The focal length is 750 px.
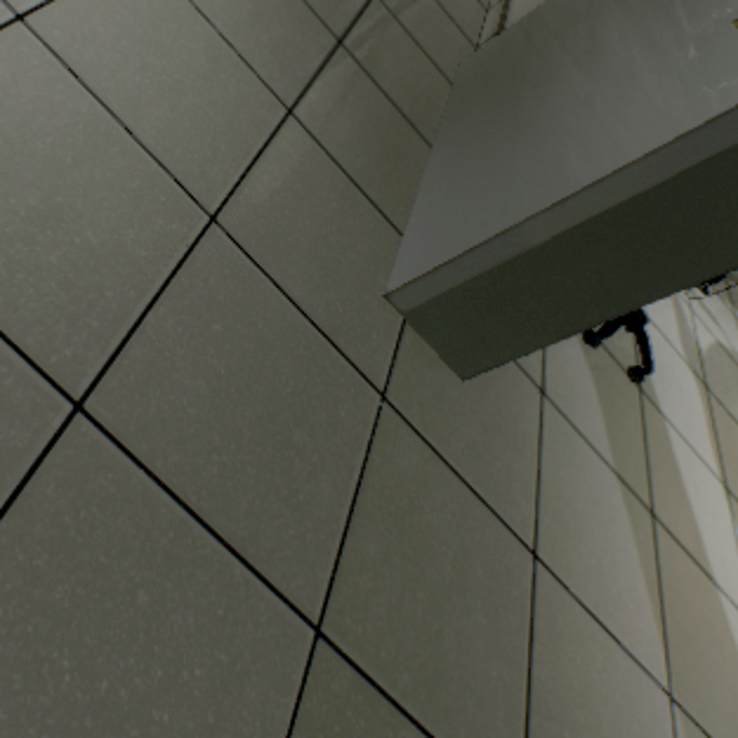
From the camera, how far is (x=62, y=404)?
994 millimetres

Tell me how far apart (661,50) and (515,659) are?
125cm

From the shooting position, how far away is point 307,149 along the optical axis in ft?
5.65

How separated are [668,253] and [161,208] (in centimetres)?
95

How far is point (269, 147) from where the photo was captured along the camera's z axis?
1606mm

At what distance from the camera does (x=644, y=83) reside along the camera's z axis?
1.58m

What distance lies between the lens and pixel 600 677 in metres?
1.80

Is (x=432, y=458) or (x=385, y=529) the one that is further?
(x=432, y=458)

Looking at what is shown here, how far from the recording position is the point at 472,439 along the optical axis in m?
1.79

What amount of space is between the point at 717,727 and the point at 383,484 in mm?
1171

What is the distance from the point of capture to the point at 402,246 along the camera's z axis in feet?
6.06

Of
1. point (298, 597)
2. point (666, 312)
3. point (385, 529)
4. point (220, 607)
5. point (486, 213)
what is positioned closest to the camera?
point (220, 607)

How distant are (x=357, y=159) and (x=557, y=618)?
43.6 inches

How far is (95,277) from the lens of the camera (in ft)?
3.63

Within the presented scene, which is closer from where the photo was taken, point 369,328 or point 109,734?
point 109,734

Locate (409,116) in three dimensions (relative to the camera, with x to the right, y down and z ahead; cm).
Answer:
(12, -77, 224)

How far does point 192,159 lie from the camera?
139 cm

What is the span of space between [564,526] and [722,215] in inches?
32.5

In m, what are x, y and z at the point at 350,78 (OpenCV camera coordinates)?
(-0.05, -0.82, 2.04)

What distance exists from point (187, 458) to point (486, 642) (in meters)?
0.71

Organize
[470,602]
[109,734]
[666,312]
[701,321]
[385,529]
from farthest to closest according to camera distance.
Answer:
[701,321]
[666,312]
[470,602]
[385,529]
[109,734]

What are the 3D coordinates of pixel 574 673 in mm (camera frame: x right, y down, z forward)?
(381, 576, 1735)

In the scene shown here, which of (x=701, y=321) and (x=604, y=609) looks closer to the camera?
(x=604, y=609)
